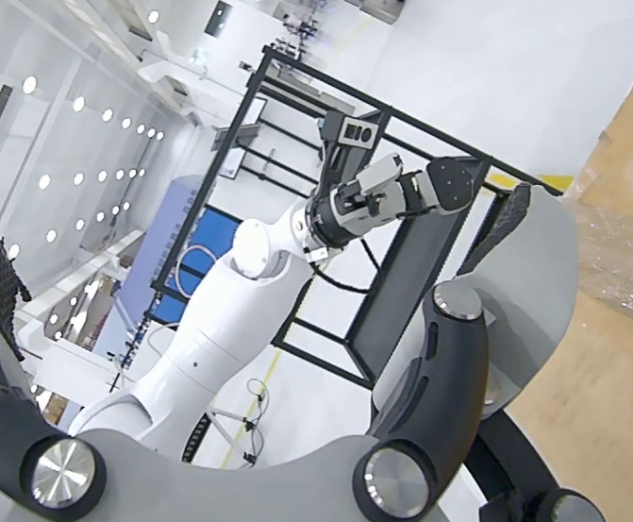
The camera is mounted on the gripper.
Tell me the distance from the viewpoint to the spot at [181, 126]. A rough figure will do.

It's 584 centimetres away.

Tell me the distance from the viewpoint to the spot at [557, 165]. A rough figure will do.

It's 163 centimetres away.

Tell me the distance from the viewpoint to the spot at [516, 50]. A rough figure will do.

It's 212 centimetres away.

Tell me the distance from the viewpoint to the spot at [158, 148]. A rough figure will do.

It's 583 centimetres away.

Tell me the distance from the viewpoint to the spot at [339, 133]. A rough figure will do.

It's 51 centimetres away.

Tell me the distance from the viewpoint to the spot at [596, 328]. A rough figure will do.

It's 25 centimetres away.

